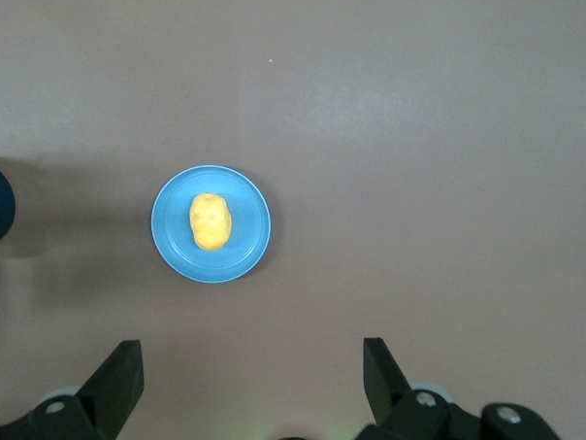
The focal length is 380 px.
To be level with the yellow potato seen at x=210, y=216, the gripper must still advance 42 centimetres.
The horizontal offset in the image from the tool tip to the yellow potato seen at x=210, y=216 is 9 centimetres to the left.
